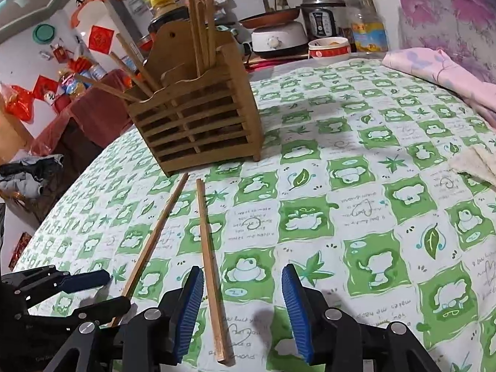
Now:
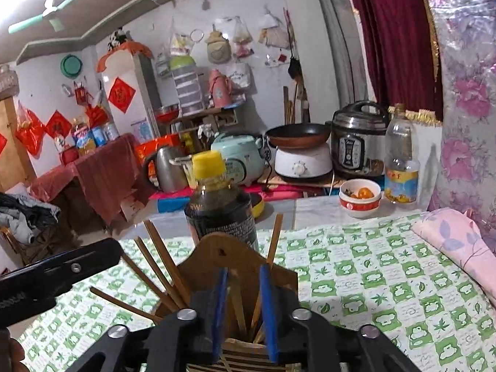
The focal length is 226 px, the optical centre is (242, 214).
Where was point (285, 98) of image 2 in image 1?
[265, 6]
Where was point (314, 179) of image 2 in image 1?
[290, 50]
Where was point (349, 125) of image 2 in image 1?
[316, 1]
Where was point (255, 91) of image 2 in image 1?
[234, 5]
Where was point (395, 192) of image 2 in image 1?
[364, 43]
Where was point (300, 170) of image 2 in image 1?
[274, 43]
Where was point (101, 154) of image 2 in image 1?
[92, 92]
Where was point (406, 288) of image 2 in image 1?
[376, 91]
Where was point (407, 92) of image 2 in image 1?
out of view
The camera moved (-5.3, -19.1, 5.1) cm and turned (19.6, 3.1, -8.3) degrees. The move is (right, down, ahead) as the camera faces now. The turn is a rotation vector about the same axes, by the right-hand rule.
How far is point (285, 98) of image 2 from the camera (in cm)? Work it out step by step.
Match in image 1: (265, 6)
Lens distortion: too large to triangulate
Estimated depth ≈ 202.4 cm
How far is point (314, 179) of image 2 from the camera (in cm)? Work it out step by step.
Match in image 1: (290, 50)
Lens distortion: too large to triangulate
Estimated depth ≈ 77.9 cm
